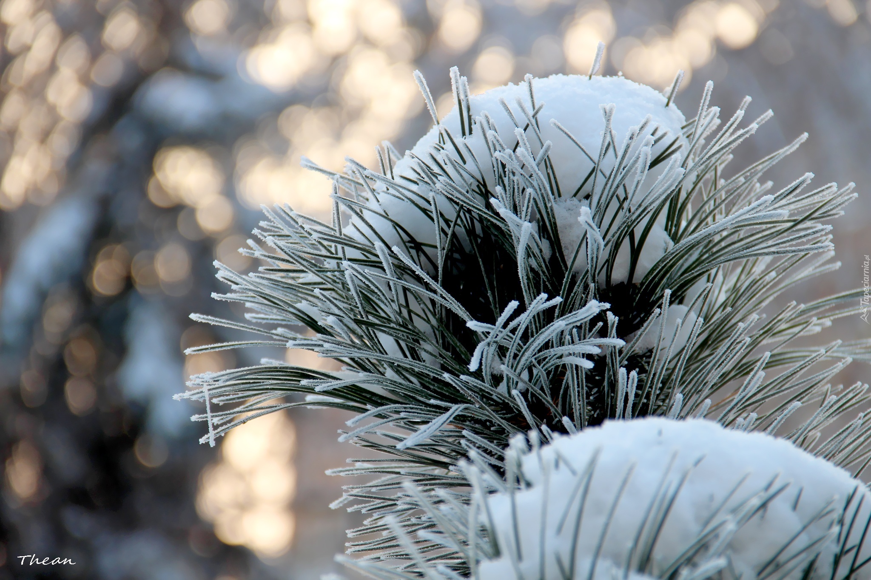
The snow clump at [565, 158] is how far from the camera?
=> I'd say 258 millimeters.
How far off is the point at [735, 309] from the snow clump at [565, 158]?
=> Looks like 77 millimeters.
Camera-wise, the point at [638, 436] or the point at [630, 114], which is closer?
=> It looks like the point at [638, 436] is nearer.
Range to the point at [735, 309]?
=> Depth: 272 millimeters.
The point at [451, 405] — depth?
=> About 258 millimeters.
